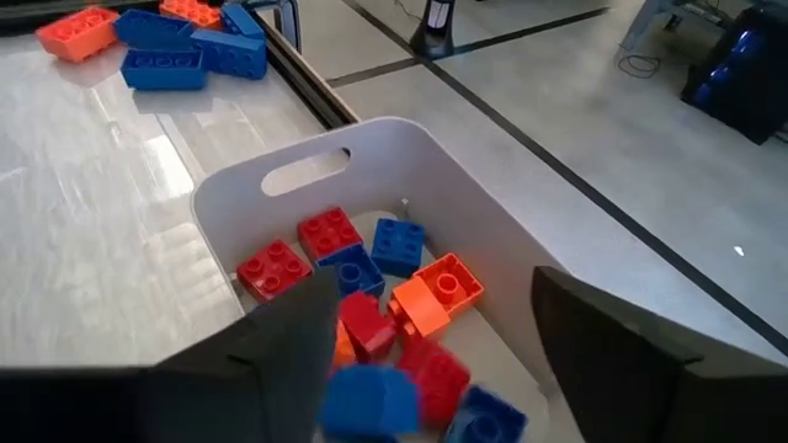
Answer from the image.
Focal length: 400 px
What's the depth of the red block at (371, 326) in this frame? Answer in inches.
8.2 inches

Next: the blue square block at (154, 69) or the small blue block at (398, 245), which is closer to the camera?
the small blue block

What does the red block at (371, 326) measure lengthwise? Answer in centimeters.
3.8 centimeters

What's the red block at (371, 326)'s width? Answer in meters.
0.022 meters

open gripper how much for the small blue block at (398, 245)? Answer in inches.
1.2 inches

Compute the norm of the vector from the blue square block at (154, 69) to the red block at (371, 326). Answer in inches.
11.9 inches

